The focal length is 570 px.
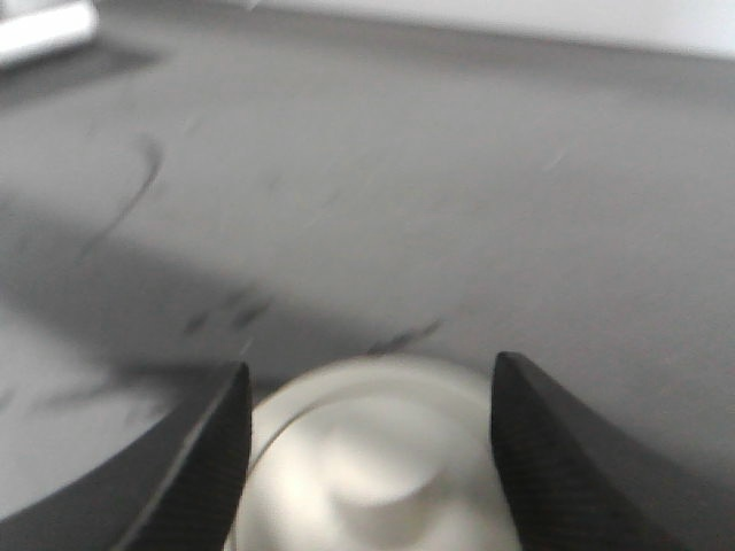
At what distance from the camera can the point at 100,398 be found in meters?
0.249

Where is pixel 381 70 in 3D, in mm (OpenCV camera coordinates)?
(16, -188, 574)

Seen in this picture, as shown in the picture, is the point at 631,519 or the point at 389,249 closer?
the point at 631,519

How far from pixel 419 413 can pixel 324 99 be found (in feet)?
1.436

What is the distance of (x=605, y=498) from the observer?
2.80 inches

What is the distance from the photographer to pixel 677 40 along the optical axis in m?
0.594

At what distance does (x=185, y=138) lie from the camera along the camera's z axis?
458 millimetres

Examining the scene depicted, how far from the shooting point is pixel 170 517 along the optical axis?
7.6 cm

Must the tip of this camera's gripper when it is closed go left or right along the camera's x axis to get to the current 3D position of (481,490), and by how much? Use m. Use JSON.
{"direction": "right", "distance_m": 0.023}

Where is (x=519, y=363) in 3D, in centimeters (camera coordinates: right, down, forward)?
(3.0, 2.1, 11.0)

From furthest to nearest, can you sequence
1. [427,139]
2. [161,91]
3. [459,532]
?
1. [161,91]
2. [427,139]
3. [459,532]

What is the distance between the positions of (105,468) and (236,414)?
3.3 centimetres

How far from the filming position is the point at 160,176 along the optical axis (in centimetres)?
40.8

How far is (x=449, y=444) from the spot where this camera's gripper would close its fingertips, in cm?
2.0

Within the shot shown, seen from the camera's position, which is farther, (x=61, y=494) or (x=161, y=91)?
(x=161, y=91)

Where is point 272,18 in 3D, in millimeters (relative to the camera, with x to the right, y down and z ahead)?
(-121, -308, 741)

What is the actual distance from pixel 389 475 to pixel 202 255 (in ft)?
0.807

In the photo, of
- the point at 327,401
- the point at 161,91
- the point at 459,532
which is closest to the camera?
the point at 459,532

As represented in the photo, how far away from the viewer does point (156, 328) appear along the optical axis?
28.3cm

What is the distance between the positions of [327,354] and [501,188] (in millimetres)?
184

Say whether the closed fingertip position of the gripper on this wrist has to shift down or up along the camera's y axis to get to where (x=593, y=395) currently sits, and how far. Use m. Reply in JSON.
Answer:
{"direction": "down", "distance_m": 0.030}

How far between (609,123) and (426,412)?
40.8 centimetres

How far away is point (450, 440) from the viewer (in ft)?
0.389

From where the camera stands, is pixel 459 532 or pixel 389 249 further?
pixel 389 249

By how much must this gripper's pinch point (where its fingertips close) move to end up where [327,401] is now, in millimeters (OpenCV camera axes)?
(-10, 6, 20)

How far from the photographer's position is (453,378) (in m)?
0.253

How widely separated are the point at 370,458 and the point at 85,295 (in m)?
0.245
